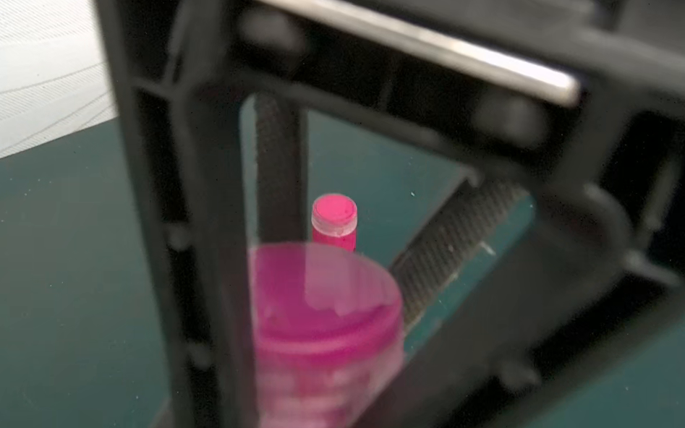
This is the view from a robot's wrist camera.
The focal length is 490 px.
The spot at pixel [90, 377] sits 288 mm from the camera.
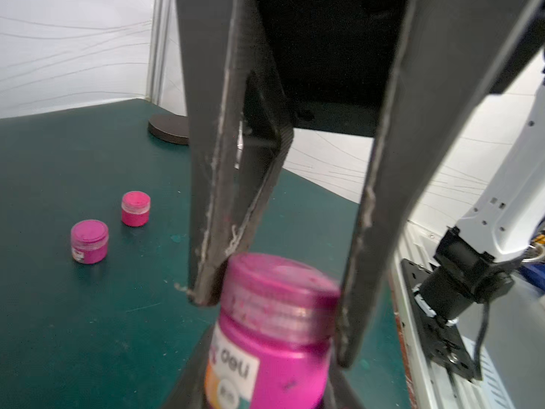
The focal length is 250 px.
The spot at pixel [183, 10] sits 64 mm from the camera.
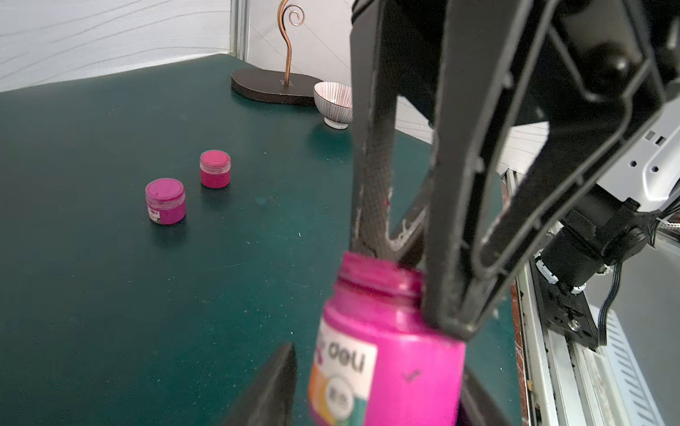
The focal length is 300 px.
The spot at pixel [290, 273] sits 320 mm from the camera.
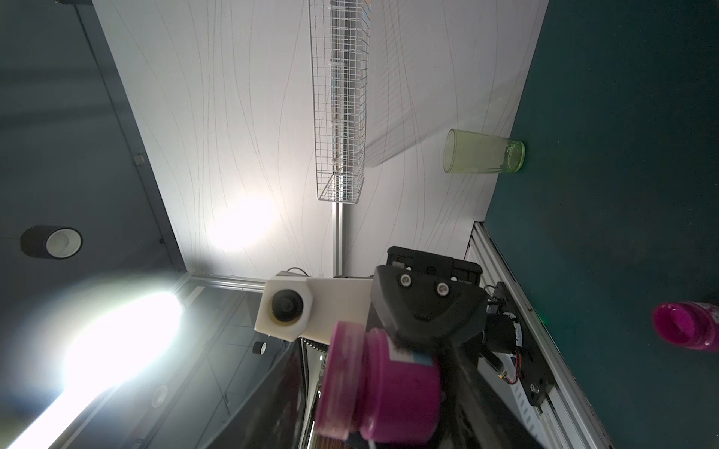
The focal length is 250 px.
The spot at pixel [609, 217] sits 297 mm from the camera.
